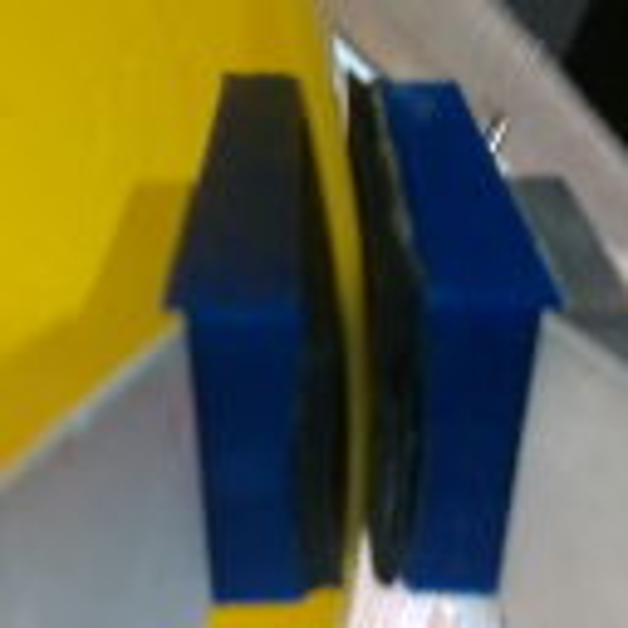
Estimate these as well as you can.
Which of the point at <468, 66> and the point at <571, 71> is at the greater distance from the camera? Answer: point at <571, 71>
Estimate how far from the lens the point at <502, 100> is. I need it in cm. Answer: 66
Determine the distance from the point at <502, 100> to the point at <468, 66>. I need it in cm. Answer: 5
